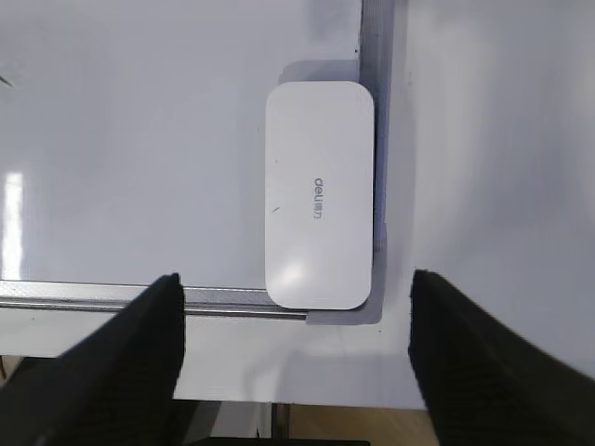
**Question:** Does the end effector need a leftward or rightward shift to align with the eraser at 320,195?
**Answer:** Right

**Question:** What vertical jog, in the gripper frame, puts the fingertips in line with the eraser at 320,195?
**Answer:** 2.7 cm down

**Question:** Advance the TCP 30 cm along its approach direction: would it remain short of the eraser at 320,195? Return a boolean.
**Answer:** False

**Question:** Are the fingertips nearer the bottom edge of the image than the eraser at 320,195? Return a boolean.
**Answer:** True

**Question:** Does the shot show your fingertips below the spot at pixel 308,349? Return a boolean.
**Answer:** False

